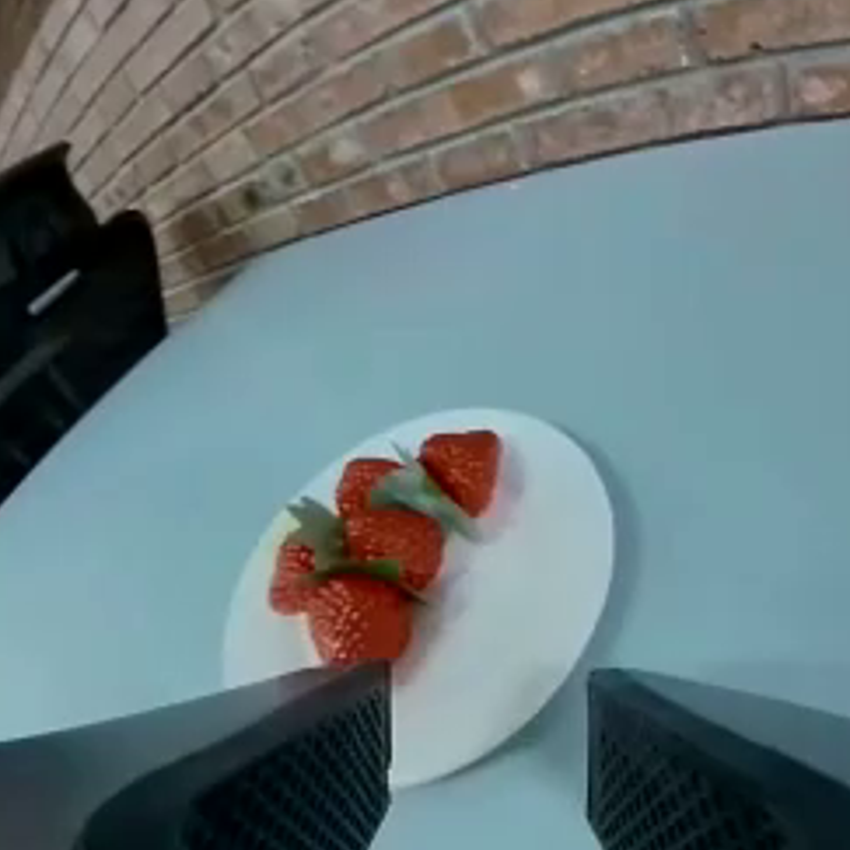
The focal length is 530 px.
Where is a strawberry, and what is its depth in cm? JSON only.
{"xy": [362, 620], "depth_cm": 15.0}
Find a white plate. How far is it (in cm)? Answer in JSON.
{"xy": [508, 613], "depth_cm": 15.4}
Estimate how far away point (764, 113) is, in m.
0.379
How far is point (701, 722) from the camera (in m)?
0.071
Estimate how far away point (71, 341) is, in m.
0.628
